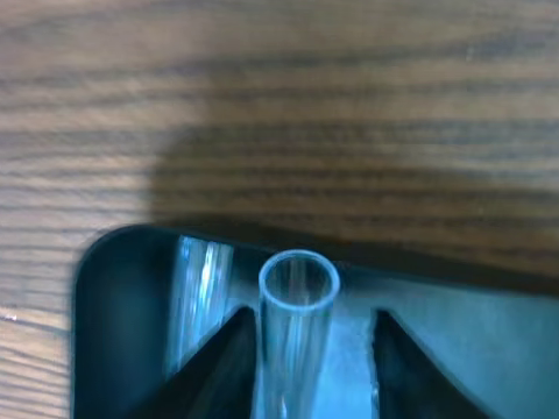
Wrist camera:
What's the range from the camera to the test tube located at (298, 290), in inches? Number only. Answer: 5.3
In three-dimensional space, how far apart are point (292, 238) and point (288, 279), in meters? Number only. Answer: 0.015
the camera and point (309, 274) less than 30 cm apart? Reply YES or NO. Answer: YES
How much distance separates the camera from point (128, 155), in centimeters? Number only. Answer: 14.1
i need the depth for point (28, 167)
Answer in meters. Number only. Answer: 0.149
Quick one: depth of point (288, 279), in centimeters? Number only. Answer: 13.4
